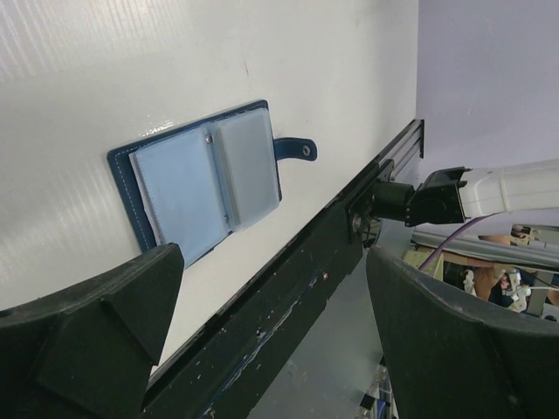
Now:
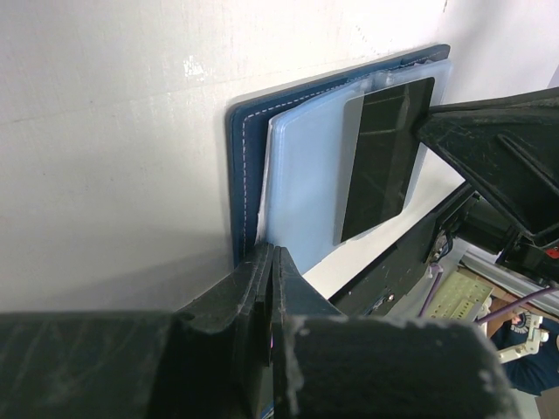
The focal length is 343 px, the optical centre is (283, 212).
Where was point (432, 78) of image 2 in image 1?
[249, 117]
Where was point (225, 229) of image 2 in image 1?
[137, 232]
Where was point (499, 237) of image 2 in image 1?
[403, 206]
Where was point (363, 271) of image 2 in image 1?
[282, 255]
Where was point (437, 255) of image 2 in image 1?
[364, 235]
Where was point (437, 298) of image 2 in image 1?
hidden
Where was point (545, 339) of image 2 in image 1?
[528, 293]
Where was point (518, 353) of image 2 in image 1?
hidden
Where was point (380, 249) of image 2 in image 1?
[288, 236]
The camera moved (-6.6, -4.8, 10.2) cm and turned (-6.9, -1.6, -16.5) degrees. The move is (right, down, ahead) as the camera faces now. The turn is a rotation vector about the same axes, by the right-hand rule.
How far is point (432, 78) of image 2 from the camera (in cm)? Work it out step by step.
Match in image 1: (249, 117)
Lens distortion: small
Corrected for the turn = (249, 117) rotated by (6.9, 1.6, 16.5) degrees = (293, 67)
Disparity in x = 293 - 432 = -139 px
Pixels from centre = 293 - 283 = 10 px
Depth = (focal length * move right - pixels from centre * move ahead) / disparity = (343 * (-6.6) - 10 * 10.2) / (-139) = (-2263.8 - 102) / (-139) = -2365.8 / (-139) = 17.0 cm
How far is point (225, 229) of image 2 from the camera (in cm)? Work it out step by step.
Match in image 1: (137, 232)
Lens distortion: small
Corrected for the turn = (137, 232) rotated by (6.9, 1.6, 16.5) degrees = (153, 150)
Disparity in y = 150 - 229 = -79 px
Pixels from centre = 150 - 212 = -62 px
Depth = (focal length * move down - pixels from centre * move ahead) / disparity = (343 * (-4.8) - (-62) * 10.2) / (-79) = (-1646.4 - (-632.4)) / (-79) = -1014 / (-79) = 12.8 cm
